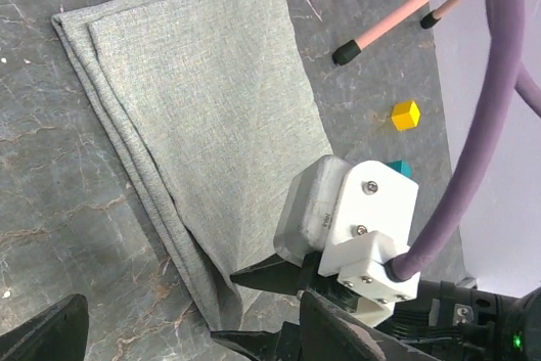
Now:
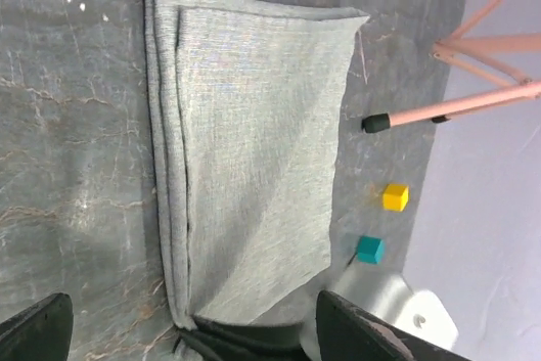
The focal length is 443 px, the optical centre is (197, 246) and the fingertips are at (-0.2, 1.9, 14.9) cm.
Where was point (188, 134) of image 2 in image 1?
[138, 122]
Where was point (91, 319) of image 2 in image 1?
[109, 309]
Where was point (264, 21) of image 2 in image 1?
[173, 2]
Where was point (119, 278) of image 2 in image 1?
[123, 268]
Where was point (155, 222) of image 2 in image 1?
[141, 210]
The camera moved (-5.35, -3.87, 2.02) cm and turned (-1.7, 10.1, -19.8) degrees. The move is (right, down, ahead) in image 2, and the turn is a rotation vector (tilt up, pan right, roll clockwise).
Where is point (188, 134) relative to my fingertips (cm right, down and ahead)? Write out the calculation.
Same point in image 1: (138, 122)
Lens distortion: small
Without the rotation = (138, 122) rotated by (1.7, -10.1, 19.8) degrees = (107, 77)
Disparity in x = 107 − 188 = -81 px
Pixels from centre = 107 − 197 = -90 px
Depth = (focal length × move right − pixels from centre × move ahead) ÷ disparity = (443 × (-5.35) − (-90) × 2.02) ÷ (-81) = (-2370.05 − (-181.8)) ÷ (-81) = -2188.25 ÷ (-81) = 27.0 cm
Right of the camera = (x − centre x) × depth ÷ focal length = (188 − 197) × 27.0 ÷ 443 = -0.5 cm
Down from the camera = (y − centre y) × depth ÷ focal length = (134 − 246) × 27.0 ÷ 443 = -6.8 cm
Offset = (right, down, depth) − fingertips = (-0.5, -6.8, 27.0) − (-0.2, 1.9, 14.9) = (-0.3, -8.7, 12.1) cm
Is that point where the fingertips would close? no
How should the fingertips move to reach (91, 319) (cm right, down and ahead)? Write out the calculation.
Same point in image 1: (109, 309)
Lens distortion: small
Without the rotation = (109, 309) rotated by (1.7, -10.1, 19.8) degrees = (11, 250)
Disparity in x = 11 − 91 = -80 px
Pixels from centre = 11 − 197 = -186 px
Depth = (focal length × move right − pixels from centre × move ahead) ÷ disparity = (443 × (-5.35) − (-186) × 2.02) ÷ (-80) = (-2370.05 − (-375.72)) ÷ (-80) = -1994.33 ÷ (-80) = 24.9 cm
Right of the camera = (x − centre x) × depth ÷ focal length = (91 − 197) × 24.9 ÷ 443 = -6.0 cm
Down from the camera = (y − centre y) × depth ÷ focal length = (319 − 246) × 24.9 ÷ 443 = 4.1 cm
Offset = (right, down, depth) − fingertips = (-6.0, 4.1, 24.9) − (-0.2, 1.9, 14.9) = (-5.8, 2.2, 10.0) cm
Is that point where the fingertips would close? no
